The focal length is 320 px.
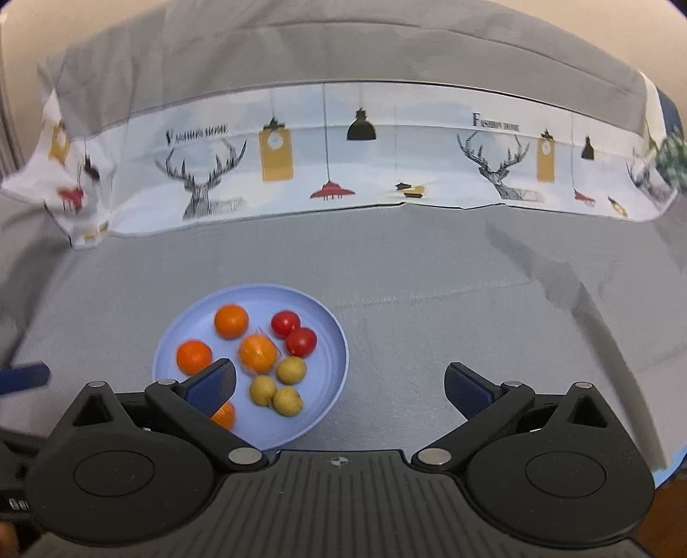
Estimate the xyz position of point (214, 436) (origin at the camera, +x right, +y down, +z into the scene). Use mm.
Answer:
(-28, 33, 62)

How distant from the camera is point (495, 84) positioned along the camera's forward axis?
53.9 cm

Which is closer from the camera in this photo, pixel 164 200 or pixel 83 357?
pixel 83 357

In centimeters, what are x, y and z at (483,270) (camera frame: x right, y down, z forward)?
(20.5, -2.3, 42.9)

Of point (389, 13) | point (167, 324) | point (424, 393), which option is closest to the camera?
point (424, 393)

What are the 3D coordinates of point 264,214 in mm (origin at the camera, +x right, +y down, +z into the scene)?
(-128, -122, 532)

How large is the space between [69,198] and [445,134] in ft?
2.523

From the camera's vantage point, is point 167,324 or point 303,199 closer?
point 167,324

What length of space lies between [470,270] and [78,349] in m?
0.555

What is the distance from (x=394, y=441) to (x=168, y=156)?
64.0 centimetres

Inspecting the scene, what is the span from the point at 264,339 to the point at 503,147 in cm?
65.4

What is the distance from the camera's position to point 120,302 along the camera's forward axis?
1.262ft

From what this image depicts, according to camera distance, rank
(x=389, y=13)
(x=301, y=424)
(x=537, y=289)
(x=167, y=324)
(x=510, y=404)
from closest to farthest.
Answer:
(x=510, y=404) → (x=301, y=424) → (x=167, y=324) → (x=537, y=289) → (x=389, y=13)

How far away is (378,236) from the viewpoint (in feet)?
1.582

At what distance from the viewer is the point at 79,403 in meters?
0.063

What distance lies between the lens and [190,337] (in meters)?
0.340

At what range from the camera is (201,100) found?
50.7 cm

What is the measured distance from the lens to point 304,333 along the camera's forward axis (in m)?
0.327

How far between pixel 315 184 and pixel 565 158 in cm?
64.4

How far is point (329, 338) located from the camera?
339 millimetres

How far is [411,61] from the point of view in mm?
512

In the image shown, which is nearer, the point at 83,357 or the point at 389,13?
the point at 83,357

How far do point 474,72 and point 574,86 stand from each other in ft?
1.059
